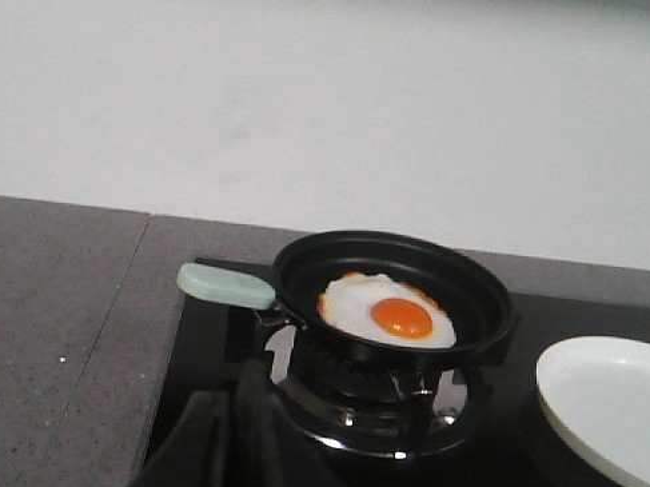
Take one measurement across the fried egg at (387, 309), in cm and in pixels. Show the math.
Actual span ~ 9.0 cm
Opposite edges: (324, 292), (452, 328)
Span in the image = sqrt((452 - 324)**2 + (328 - 292)**2) = 133 px
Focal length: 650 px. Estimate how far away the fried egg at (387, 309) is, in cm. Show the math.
Distance from the camera = focal length * actual span / span in the image = 650 * 9.0 / 133 = 44.0 cm
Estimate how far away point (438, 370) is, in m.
0.398
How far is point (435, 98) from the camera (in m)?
0.664
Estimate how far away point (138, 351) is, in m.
0.512
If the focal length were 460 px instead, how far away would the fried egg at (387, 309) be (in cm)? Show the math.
Distance from the camera = focal length * actual span / span in the image = 460 * 9.0 / 133 = 31.1 cm
